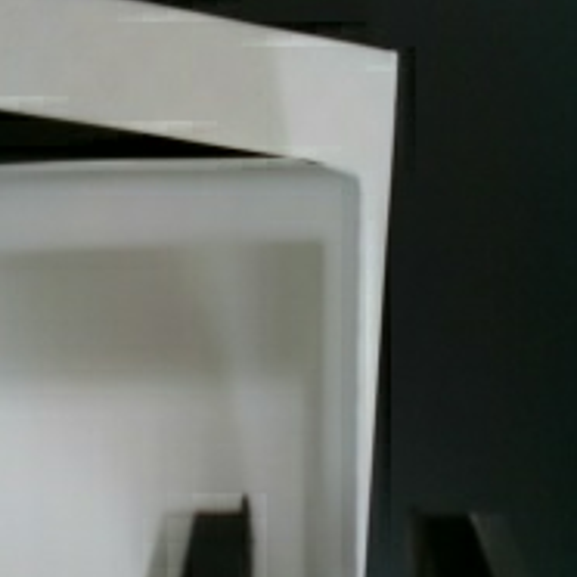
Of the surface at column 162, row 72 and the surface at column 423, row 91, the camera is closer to the surface at column 162, row 72.
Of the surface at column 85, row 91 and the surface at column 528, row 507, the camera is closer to the surface at column 85, row 91.
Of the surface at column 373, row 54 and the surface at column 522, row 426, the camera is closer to the surface at column 373, row 54.
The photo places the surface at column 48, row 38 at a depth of 0.138 m.
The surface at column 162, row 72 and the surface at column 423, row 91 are 0.091 m apart.
